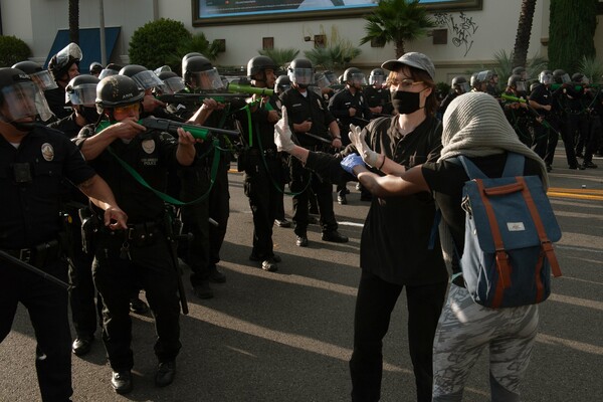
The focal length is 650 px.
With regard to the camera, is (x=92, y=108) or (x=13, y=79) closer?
(x=13, y=79)

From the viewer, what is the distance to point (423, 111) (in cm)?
339

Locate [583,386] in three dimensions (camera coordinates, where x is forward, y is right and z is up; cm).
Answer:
(401, 173, -114)

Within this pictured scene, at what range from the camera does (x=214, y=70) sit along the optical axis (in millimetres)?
5930

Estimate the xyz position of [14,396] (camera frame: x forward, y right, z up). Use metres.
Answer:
(4.00, -1.76, -1.20)

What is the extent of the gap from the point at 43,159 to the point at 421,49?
24.9m

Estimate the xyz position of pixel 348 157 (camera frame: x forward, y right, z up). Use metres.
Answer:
(3.42, 0.25, 0.23)

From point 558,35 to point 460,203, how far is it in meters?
21.9

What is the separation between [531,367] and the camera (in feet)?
14.0

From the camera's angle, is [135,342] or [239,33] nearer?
[135,342]

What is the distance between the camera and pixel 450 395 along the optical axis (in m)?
2.85

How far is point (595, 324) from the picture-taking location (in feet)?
16.5

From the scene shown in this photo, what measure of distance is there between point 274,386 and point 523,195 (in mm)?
2150

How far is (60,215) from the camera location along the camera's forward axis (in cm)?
349

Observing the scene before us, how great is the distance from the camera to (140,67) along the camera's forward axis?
6.12m

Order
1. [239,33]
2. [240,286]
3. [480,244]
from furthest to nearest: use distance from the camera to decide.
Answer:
[239,33], [240,286], [480,244]

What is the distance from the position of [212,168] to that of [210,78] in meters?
0.83

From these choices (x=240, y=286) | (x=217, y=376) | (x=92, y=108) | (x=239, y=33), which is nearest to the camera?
(x=217, y=376)

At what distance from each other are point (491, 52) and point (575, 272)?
67.8 feet

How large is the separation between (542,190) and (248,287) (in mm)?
3790

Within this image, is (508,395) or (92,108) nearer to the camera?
(508,395)

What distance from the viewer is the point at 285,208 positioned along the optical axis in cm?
973

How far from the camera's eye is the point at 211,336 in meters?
4.93
